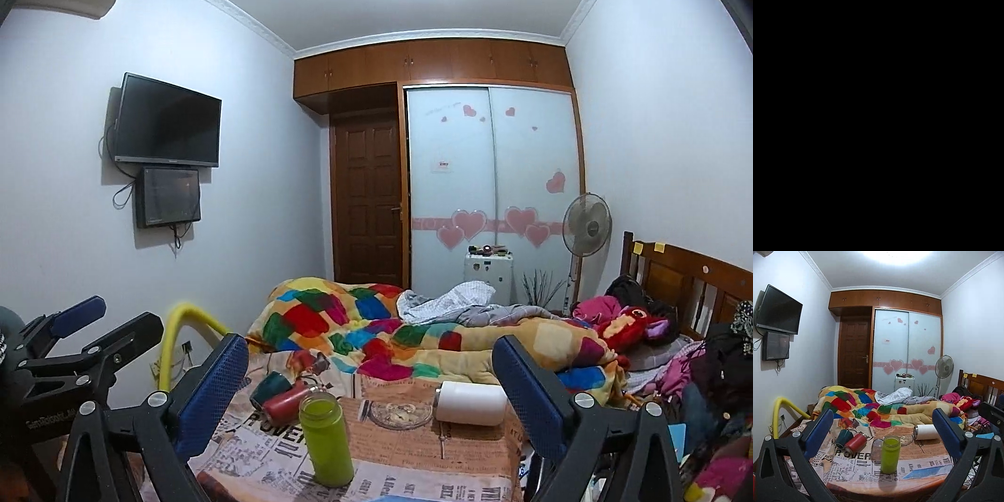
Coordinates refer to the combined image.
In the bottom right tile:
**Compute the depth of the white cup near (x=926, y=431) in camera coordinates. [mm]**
509 mm

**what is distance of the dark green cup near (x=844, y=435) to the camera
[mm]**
491 mm

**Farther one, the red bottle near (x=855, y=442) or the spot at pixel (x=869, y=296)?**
the spot at pixel (x=869, y=296)

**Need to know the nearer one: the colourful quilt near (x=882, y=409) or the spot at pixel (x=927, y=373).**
the colourful quilt near (x=882, y=409)

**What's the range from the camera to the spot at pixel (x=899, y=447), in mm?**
320 mm

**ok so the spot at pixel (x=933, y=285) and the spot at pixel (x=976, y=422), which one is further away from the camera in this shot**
the spot at pixel (x=933, y=285)

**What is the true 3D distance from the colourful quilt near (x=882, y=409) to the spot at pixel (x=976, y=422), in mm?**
1027 mm

